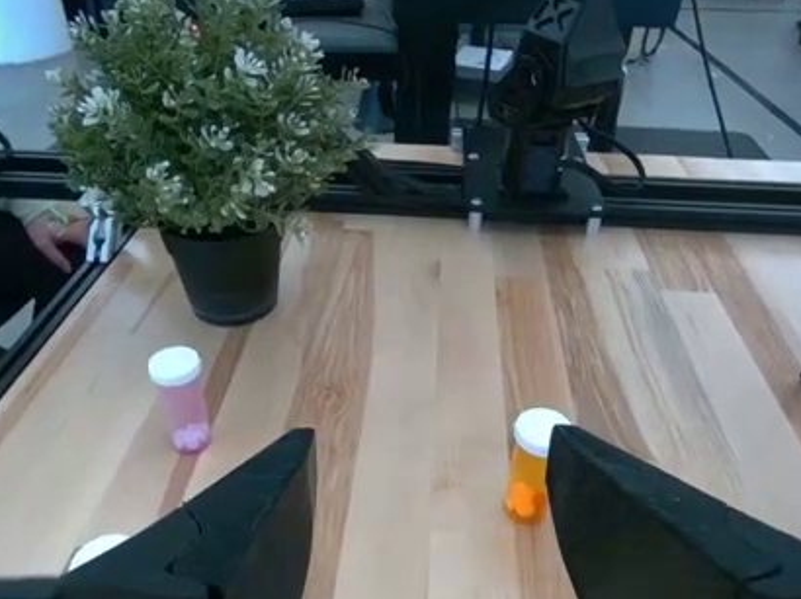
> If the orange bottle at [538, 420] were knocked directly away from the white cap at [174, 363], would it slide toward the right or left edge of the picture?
right
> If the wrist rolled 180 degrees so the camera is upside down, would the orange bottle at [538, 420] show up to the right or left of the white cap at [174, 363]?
left
